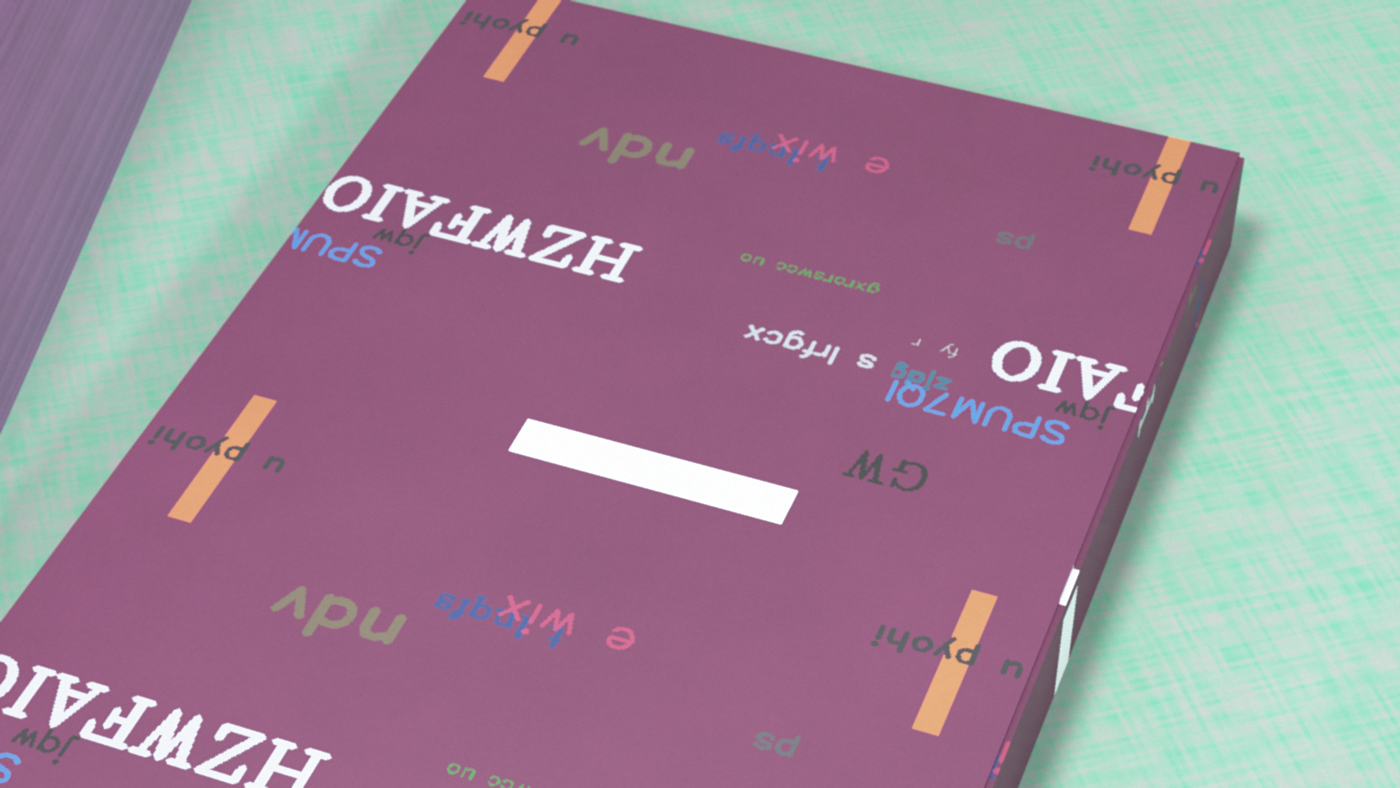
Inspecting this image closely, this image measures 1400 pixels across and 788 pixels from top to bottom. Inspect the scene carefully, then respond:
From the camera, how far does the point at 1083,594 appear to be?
0.50m

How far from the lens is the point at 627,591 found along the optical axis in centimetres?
48.2

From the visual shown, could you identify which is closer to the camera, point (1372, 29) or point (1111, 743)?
point (1111, 743)

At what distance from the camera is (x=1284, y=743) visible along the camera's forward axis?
489 mm

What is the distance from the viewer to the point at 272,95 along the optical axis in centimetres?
61.4

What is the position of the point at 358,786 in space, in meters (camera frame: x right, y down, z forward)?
(-0.051, 0.058, 0.453)

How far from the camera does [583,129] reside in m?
0.57

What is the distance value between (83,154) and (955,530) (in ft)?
0.62

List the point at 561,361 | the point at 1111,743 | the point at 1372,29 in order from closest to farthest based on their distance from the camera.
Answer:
the point at 1111,743 < the point at 561,361 < the point at 1372,29

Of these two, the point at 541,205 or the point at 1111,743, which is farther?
the point at 541,205

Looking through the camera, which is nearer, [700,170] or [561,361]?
[561,361]

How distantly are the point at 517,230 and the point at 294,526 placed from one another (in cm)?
8.2

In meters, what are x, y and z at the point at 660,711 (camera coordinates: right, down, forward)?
(-0.006, 0.048, 0.464)

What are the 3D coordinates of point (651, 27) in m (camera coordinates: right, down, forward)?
(-0.009, -0.071, 0.593)

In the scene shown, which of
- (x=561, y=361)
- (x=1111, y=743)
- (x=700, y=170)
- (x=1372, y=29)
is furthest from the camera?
(x=1372, y=29)

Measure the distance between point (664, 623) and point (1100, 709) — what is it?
0.07m

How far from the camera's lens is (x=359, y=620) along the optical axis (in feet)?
1.57

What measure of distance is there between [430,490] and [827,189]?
0.10 m

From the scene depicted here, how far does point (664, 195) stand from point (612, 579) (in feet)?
0.32

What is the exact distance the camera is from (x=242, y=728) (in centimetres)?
46.1

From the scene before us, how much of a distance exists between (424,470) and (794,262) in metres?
0.08

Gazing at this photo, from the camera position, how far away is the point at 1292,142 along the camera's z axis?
1.980ft

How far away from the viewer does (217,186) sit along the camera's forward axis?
592 millimetres
